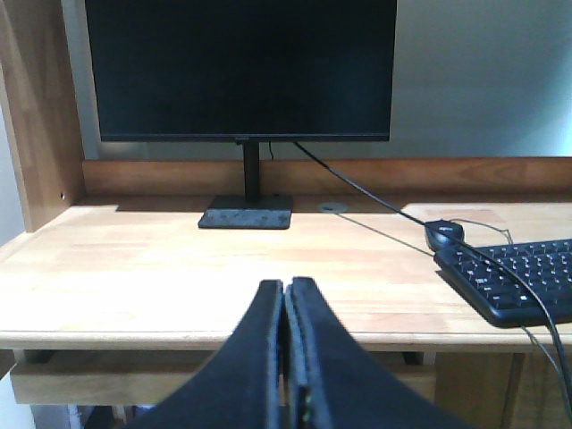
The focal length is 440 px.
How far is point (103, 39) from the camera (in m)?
0.776
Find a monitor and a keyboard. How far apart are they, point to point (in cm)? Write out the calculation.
Monitor: at (242, 66), depth ≈ 78.6 cm
Keyboard: at (528, 278), depth ≈ 57.6 cm
Gap across the image ≈ 51.6 cm
Depth gap = 78.6 - 57.6 = 21.0 cm
Distance = √(gap across the image² + depth gap²) = √(51.6² + 21.0²) = 55.7 cm
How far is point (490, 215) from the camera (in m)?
0.876
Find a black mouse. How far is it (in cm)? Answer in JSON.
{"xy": [445, 233], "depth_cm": 66.9}
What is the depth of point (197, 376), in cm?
7.2
